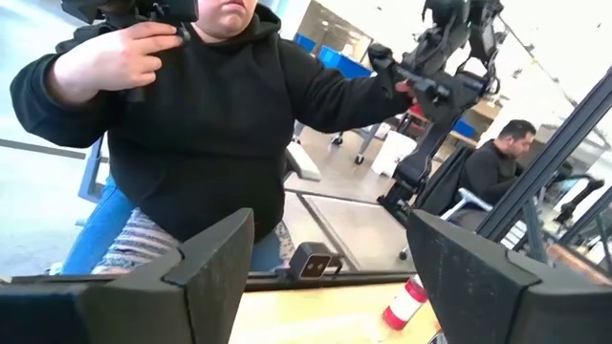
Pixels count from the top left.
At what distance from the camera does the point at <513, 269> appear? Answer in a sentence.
From the lens, the point at <513, 269> is about 6.5 cm away.
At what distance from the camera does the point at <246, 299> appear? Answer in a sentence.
From the lens, the point at <246, 299> is about 37.4 cm away.
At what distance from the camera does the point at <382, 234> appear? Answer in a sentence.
From the lens, the point at <382, 234> is about 282.1 cm away.
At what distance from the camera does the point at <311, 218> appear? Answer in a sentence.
From the lens, the point at <311, 218> is about 248.6 cm away.
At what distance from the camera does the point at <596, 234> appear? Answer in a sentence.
From the lens, the point at <596, 234> is about 173.3 cm away.
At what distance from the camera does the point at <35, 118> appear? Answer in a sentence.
From the lens, the point at <35, 118> is about 40.5 cm away.
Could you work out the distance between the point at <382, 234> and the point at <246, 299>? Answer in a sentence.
The estimated distance from the point at <246, 299> to the point at <382, 234> is 260.3 cm.
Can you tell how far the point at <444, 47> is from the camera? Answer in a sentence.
The point at <444, 47> sits 44.9 cm from the camera.
